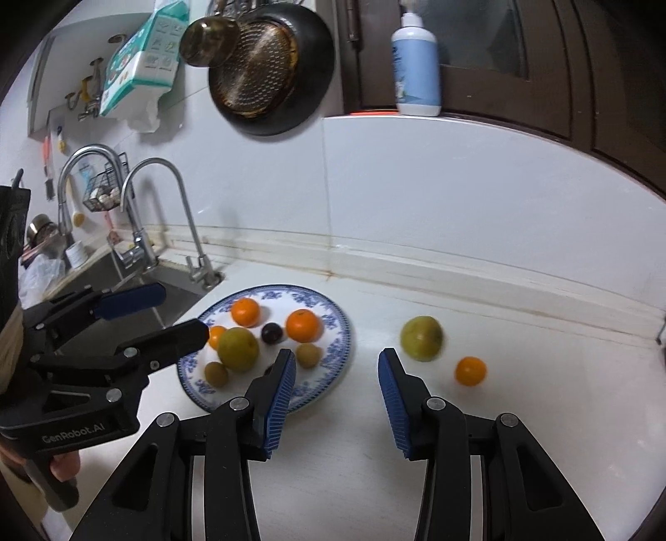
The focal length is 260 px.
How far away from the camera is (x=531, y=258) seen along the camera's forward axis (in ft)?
0.932

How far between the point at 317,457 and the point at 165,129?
654mm

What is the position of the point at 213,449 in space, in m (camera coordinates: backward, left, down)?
(-0.054, 0.034, 0.045)

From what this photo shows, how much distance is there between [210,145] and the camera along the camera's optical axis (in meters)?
0.387

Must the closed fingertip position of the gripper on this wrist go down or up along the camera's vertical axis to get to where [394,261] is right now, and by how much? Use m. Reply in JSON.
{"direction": "up", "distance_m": 0.074}

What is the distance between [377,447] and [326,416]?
5.7 centimetres

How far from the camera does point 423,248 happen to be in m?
0.352

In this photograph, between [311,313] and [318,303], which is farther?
[318,303]

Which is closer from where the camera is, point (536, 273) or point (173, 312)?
point (536, 273)

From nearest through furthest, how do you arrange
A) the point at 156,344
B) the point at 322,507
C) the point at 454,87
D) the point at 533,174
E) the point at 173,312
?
1. the point at 156,344
2. the point at 322,507
3. the point at 533,174
4. the point at 454,87
5. the point at 173,312

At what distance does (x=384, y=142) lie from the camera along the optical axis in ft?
0.946

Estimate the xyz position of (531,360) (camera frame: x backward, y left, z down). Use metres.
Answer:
(-0.243, -0.244, 0.092)

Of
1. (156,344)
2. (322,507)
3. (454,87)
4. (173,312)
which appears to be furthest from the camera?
(173,312)

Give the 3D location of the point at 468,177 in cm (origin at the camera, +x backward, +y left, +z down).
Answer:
(-27.0, -16.5, -13.6)

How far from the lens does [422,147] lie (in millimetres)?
273

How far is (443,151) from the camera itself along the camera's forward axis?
26.5 cm

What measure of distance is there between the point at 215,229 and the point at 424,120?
45.0cm

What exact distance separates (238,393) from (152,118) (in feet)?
1.755

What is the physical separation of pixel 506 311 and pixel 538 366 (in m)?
0.104

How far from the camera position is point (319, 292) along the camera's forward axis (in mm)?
363

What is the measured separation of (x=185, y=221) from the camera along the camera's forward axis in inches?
21.22

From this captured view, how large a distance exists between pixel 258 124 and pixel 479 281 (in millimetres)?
390

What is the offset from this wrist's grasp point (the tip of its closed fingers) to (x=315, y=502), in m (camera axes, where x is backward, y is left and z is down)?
(-0.024, 0.018, 0.138)

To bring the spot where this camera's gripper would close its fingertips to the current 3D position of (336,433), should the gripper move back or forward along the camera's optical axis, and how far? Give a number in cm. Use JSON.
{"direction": "forward", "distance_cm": 7.9}

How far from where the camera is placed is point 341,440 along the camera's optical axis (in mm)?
202

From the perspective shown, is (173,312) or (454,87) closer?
(454,87)

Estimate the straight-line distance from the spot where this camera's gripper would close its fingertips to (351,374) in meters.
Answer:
0.147
